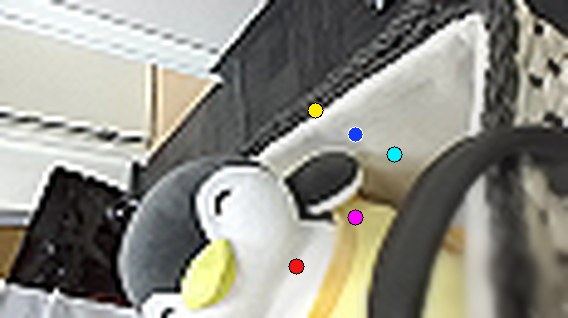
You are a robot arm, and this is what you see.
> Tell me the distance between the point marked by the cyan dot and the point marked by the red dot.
Approx. 11.5 cm
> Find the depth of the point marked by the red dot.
Approx. 23.8 cm
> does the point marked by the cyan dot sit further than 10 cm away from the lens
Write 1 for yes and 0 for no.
1
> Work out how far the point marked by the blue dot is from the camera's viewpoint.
Approx. 29.1 cm
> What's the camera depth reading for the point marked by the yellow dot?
Approx. 27.9 cm
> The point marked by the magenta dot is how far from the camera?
Approx. 25.9 cm
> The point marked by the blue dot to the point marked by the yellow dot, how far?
Approx. 3.4 cm
